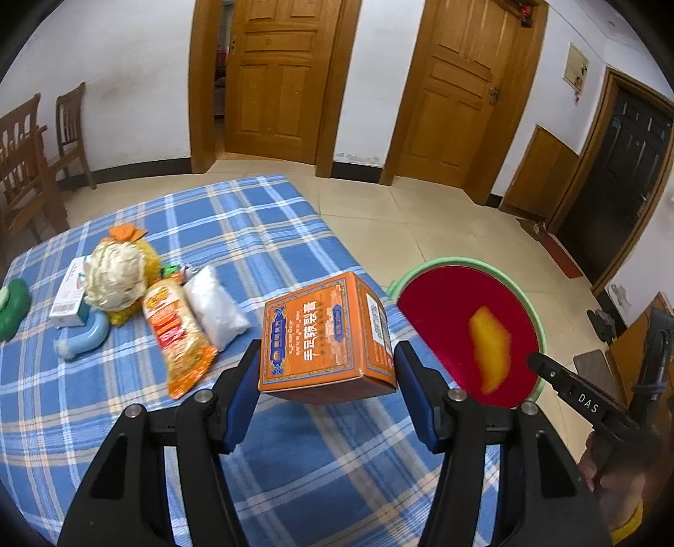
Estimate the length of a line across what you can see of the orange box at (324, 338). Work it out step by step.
Actual span ≈ 5.7 cm
Edges: (261, 347), (388, 331)
Apparent span = √((388 − 261)² + (347 − 331)²) = 128 px
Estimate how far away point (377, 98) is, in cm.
129.8
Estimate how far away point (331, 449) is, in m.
0.148
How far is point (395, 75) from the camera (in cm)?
118.3
